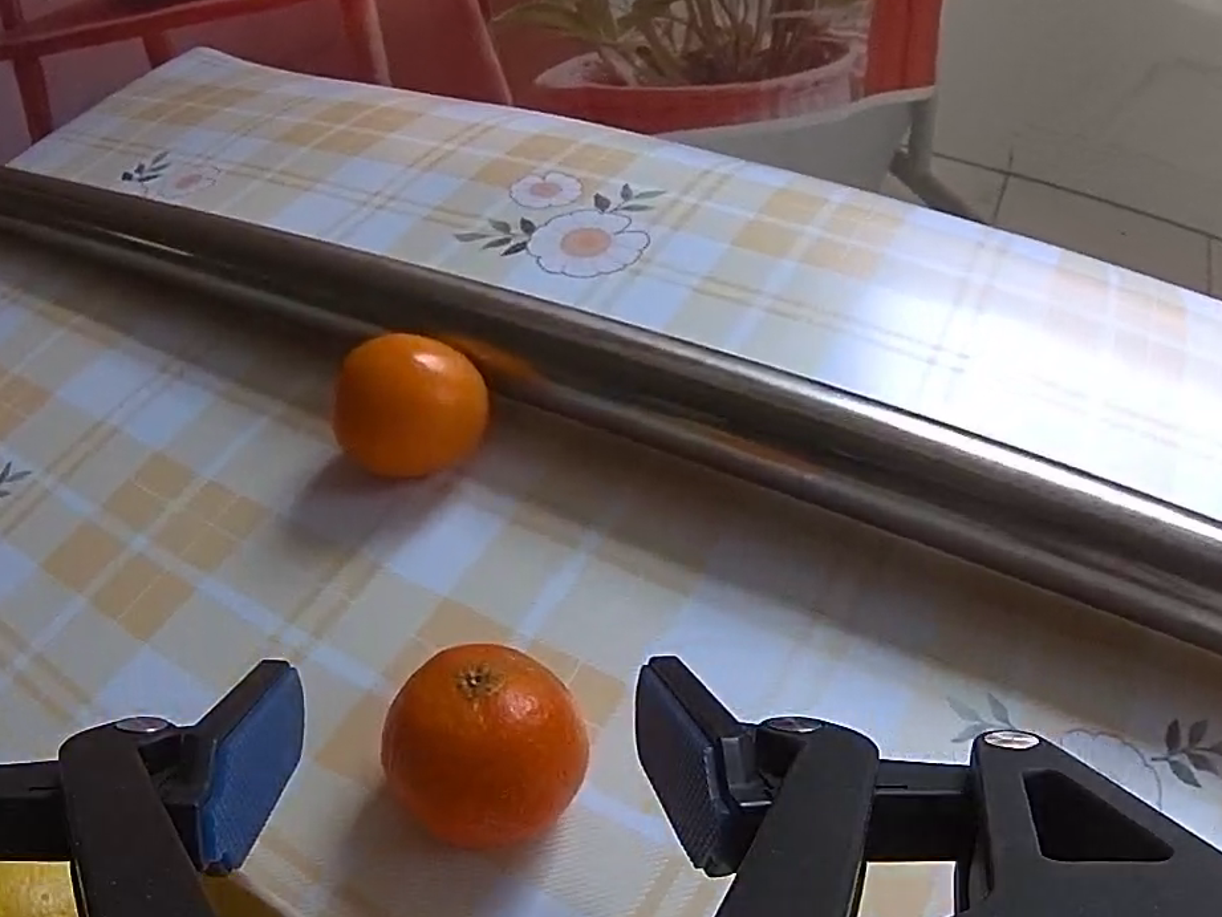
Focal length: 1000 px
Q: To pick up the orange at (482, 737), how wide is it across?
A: 3.7 centimetres
